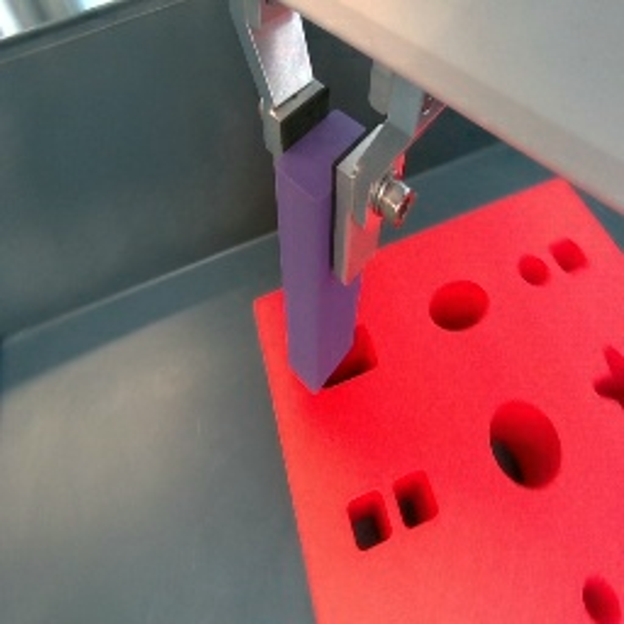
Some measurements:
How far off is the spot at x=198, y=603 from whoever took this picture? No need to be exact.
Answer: 0.23 meters
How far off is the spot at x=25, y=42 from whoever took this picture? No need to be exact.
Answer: 0.23 meters
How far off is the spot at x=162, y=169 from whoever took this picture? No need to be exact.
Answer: 0.28 meters
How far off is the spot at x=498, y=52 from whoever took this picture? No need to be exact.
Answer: 0.06 meters
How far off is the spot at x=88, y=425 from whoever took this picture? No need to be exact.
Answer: 0.28 meters
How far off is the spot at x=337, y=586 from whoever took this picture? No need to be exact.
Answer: 0.18 meters
